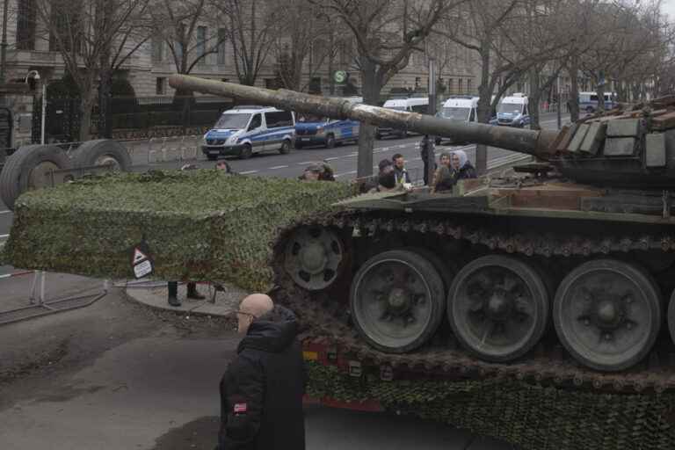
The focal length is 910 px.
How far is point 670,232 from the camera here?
6.42 metres

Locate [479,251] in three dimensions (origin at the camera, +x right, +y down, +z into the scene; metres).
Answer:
(1.14, 0.22, 7.32)

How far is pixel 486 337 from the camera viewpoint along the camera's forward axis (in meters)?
6.99

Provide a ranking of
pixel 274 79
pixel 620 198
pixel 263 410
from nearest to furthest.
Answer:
1. pixel 263 410
2. pixel 620 198
3. pixel 274 79

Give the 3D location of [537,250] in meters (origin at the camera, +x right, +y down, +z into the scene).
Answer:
(1.47, 0.19, 6.66)

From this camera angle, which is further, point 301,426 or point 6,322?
point 6,322

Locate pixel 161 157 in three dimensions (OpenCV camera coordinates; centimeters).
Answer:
(-681, -260, 3516)

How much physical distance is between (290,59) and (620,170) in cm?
4094

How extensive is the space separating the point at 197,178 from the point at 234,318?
1677 millimetres

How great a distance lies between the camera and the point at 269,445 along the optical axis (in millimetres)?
4574

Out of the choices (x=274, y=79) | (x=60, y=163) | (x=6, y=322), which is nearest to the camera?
(x=6, y=322)

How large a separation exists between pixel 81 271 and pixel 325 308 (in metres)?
2.26

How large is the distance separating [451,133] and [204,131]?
39.3 metres

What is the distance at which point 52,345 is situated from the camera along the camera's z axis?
9734 mm

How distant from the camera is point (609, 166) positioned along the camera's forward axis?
688cm

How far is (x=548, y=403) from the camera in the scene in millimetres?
6445

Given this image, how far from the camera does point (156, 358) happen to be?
9461mm

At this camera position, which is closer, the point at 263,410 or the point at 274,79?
the point at 263,410

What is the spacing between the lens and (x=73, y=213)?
322 inches

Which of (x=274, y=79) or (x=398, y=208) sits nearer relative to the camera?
(x=398, y=208)

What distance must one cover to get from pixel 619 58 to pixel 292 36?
15.9 metres

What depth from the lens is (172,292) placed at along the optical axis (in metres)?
11.2

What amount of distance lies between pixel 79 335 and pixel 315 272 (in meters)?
3.88
